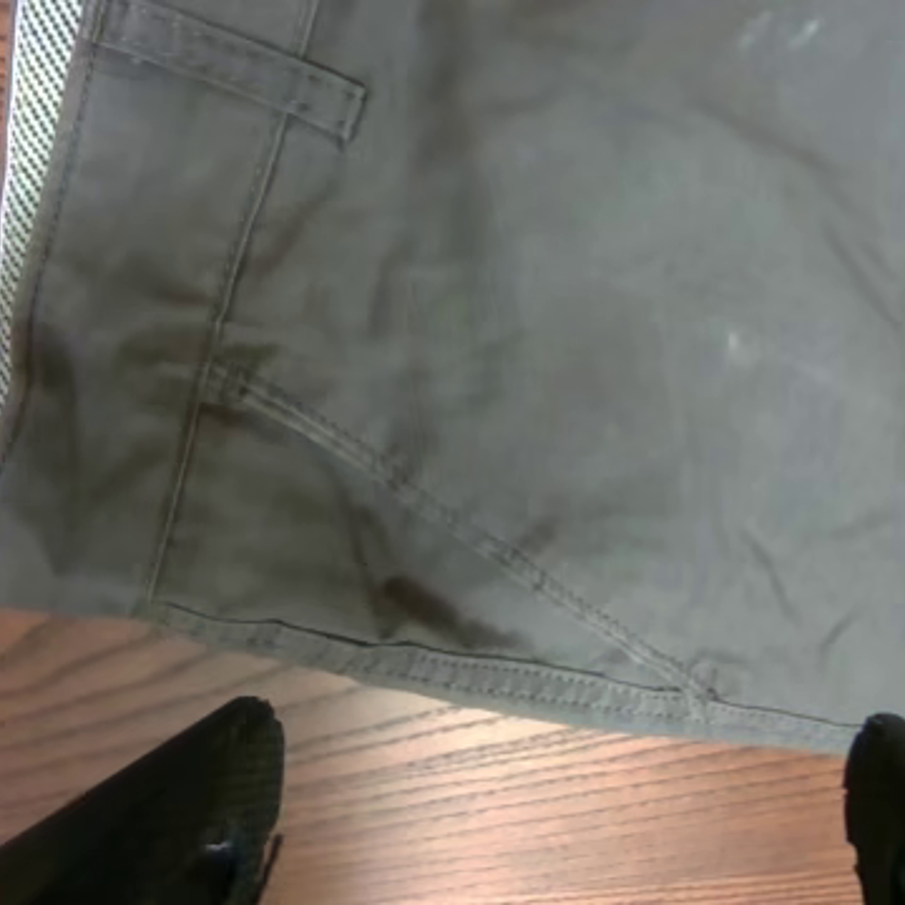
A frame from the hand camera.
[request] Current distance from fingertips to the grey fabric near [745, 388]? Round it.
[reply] 0.14 m
